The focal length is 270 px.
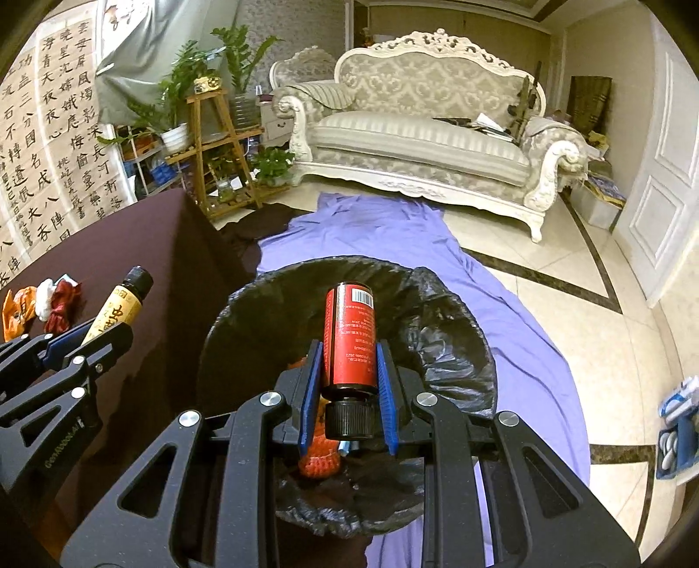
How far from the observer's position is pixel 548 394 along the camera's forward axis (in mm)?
661

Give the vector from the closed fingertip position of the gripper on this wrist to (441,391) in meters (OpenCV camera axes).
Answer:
(0.083, 0.064, 0.096)

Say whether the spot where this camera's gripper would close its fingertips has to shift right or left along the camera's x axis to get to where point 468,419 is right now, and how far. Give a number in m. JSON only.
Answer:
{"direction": "right", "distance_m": 0.035}

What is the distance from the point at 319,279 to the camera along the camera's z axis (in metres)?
0.312

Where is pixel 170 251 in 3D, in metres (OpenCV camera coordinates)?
(-0.176, -0.031, 0.220)

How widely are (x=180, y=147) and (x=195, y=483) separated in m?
1.481

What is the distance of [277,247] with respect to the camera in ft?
4.017

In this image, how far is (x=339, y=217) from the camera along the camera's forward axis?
1.400m

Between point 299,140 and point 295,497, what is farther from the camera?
point 299,140

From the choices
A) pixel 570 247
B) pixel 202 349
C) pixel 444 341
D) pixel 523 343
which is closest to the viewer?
pixel 202 349

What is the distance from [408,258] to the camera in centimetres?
115.0

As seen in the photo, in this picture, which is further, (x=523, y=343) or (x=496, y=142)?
(x=496, y=142)

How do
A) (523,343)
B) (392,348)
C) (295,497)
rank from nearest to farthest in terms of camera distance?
(295,497), (392,348), (523,343)

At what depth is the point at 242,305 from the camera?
0.859ft

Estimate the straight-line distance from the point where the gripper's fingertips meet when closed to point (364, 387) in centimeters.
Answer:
3.2

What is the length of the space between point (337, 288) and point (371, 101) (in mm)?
2053

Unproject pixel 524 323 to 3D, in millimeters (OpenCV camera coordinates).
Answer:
(674, 157, 880)

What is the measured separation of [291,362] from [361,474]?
164mm

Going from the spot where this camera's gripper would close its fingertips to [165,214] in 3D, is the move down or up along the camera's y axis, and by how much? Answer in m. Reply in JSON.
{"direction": "up", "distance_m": 0.125}

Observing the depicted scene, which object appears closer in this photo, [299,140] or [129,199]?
[129,199]

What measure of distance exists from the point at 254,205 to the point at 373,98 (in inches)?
46.15

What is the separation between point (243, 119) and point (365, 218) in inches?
34.39

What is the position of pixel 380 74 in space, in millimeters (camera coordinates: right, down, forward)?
(216, -1534, 1536)

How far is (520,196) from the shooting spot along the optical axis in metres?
1.184

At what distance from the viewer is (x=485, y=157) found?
1117 millimetres

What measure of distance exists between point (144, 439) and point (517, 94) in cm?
217.4

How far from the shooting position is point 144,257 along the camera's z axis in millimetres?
214
